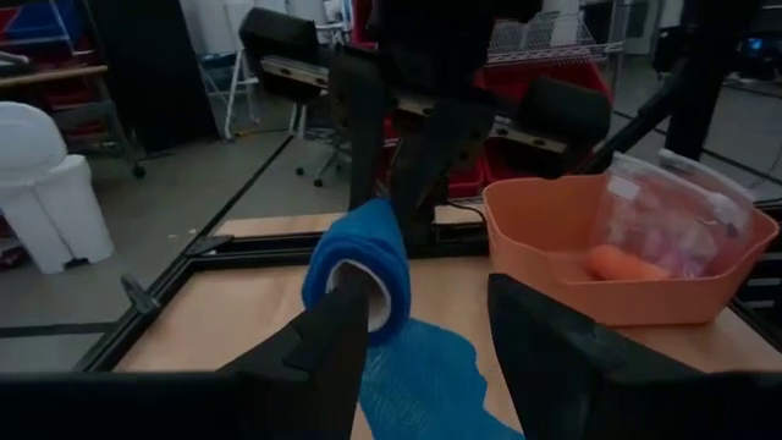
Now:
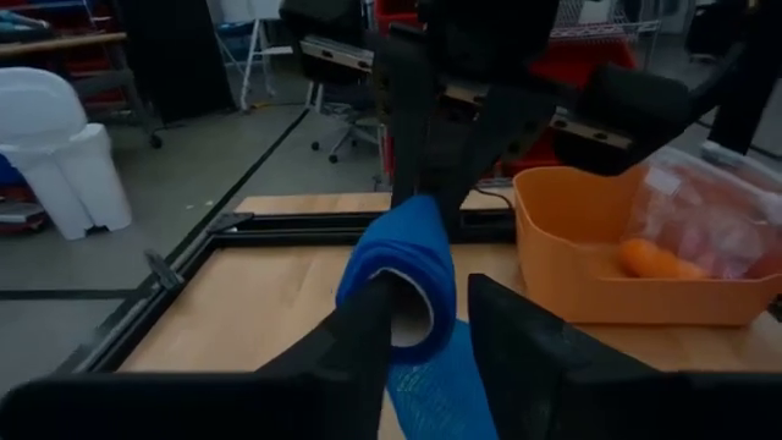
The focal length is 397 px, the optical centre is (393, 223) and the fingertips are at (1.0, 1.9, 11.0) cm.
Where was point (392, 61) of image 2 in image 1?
[346, 77]
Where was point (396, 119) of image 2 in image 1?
[354, 132]
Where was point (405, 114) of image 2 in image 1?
[361, 127]
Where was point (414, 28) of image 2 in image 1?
[367, 48]
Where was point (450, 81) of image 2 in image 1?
[401, 94]
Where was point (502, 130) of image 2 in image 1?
[450, 139]
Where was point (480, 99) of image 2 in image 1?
[429, 111]
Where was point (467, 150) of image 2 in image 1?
[420, 159]
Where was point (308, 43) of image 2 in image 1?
[268, 62]
